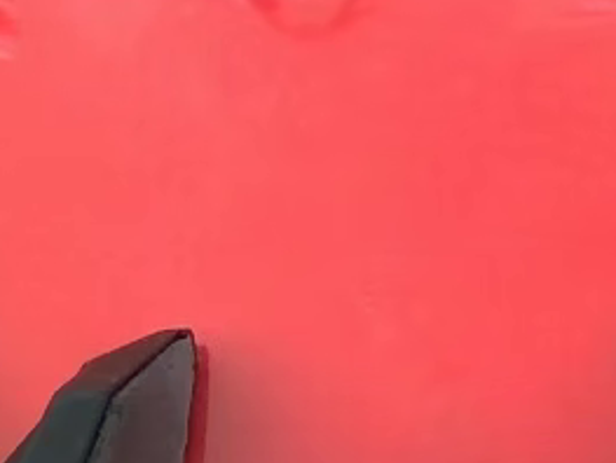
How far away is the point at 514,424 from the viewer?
0.13 metres

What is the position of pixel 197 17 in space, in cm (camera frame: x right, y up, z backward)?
(-1.9, 3.7, -16.9)

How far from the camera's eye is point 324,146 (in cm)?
15.0

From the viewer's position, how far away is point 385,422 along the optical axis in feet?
0.42

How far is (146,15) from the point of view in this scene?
17.2 centimetres

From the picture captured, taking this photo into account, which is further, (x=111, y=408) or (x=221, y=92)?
(x=221, y=92)

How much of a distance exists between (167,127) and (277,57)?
2.2 cm

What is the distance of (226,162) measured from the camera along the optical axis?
15.1cm

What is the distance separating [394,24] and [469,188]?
0.117 ft

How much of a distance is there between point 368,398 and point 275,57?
63 mm

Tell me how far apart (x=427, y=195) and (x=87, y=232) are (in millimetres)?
54

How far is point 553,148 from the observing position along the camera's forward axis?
14.5cm

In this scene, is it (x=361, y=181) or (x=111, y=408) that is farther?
(x=361, y=181)

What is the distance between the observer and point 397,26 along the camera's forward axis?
0.16 m

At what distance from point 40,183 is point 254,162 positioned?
3.5 cm

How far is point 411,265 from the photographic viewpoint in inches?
5.43

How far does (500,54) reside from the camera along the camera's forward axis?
0.16 meters

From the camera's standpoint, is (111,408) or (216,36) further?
(216,36)

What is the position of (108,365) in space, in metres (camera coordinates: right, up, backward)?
(-0.024, -0.016, -0.112)

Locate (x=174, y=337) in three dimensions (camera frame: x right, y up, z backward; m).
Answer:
(-0.017, -0.014, -0.124)

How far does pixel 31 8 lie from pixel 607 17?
103 millimetres
